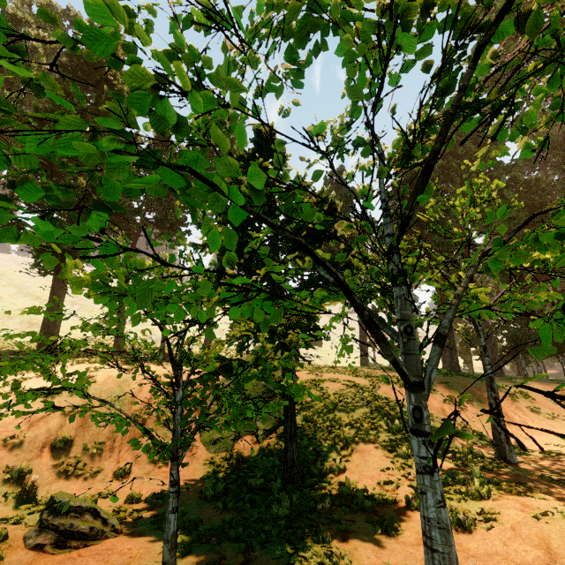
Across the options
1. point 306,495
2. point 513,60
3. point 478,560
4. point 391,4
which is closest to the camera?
point 391,4

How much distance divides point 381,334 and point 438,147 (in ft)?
5.60

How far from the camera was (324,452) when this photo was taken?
11.1m

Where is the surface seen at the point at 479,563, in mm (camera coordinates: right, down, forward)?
(3549, 5058, 5082)

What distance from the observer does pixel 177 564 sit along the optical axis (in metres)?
5.16

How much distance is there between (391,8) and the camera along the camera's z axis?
5.29 feet

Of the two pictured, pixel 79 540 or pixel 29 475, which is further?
pixel 29 475

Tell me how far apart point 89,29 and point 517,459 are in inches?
664

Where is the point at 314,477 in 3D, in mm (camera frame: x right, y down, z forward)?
(1094, 6611, 9594)

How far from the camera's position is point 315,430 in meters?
12.6

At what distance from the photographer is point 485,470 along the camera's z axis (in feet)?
31.9

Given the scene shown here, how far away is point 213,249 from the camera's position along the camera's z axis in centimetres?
217

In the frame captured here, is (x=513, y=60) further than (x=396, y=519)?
No

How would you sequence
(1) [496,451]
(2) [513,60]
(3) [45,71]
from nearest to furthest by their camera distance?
(2) [513,60]
(1) [496,451]
(3) [45,71]

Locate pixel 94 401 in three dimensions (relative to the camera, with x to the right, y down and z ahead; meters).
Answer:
(-8.03, 5.08, 12.09)

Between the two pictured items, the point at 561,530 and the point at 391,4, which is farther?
the point at 561,530

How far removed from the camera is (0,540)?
5215 millimetres

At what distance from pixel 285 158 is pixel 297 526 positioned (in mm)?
13628

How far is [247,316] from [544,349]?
7.17 feet

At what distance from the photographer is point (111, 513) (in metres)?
7.58

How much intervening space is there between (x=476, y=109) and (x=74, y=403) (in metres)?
15.5

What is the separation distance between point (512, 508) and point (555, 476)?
5475mm

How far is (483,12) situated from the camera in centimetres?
3331
